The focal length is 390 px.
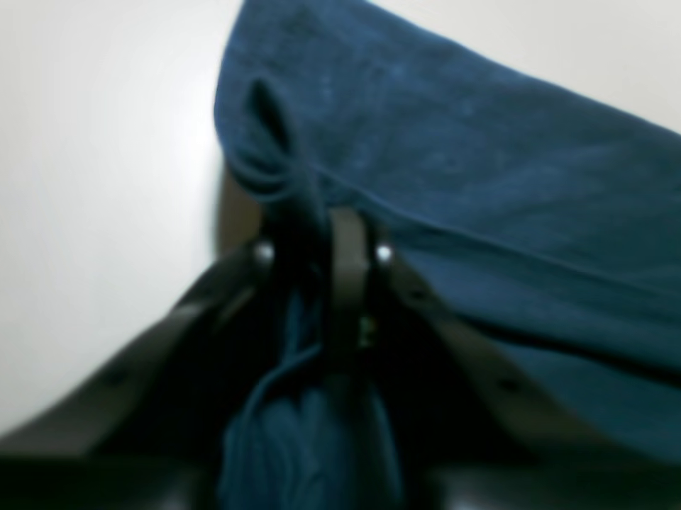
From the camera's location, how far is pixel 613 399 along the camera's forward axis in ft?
0.498

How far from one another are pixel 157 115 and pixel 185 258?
0.053 meters

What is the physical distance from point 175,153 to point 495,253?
0.405 ft

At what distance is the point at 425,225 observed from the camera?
14.5 centimetres

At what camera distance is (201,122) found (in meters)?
0.136

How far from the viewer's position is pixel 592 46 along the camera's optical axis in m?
0.195

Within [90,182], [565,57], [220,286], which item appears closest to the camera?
[220,286]

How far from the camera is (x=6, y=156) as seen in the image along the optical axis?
0.115 metres

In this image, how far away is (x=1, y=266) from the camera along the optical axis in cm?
10.7

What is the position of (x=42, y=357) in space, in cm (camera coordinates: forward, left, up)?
(10.6, 8.8, -3.0)

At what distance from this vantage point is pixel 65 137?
0.398 ft

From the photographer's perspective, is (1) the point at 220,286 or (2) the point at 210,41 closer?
(1) the point at 220,286

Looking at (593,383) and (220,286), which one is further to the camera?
(593,383)

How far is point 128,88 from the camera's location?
0.131m

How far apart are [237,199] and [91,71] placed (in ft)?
0.224

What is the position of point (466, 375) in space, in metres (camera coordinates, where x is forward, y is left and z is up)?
(0.066, -0.021, -0.020)

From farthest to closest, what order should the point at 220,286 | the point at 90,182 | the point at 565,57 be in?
the point at 565,57 → the point at 90,182 → the point at 220,286

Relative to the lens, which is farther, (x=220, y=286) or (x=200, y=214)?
(x=200, y=214)

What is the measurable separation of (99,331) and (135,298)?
0.014 meters

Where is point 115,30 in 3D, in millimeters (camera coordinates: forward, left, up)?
(135, 82, 82)

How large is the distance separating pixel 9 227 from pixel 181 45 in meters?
0.087

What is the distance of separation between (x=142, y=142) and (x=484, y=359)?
125 millimetres

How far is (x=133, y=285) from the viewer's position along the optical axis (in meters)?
0.118
